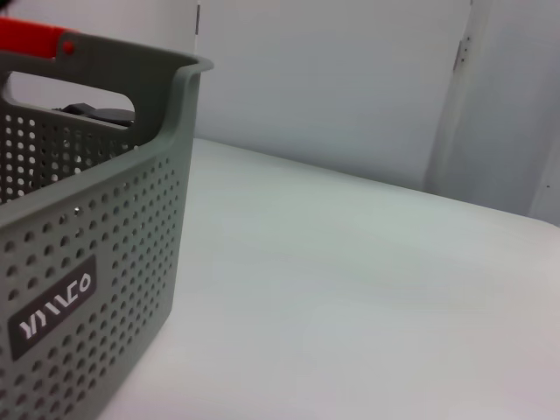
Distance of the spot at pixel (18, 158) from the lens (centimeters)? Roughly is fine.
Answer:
roughly 44 centimeters
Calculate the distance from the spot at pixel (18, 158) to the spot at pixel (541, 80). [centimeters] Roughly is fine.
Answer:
roughly 82 centimeters
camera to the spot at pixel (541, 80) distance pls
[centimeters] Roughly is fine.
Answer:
roughly 90 centimeters
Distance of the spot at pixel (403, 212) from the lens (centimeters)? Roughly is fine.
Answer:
roughly 72 centimeters
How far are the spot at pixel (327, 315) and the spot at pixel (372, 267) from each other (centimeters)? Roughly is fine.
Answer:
roughly 12 centimeters
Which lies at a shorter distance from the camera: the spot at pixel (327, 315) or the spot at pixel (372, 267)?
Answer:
the spot at pixel (327, 315)
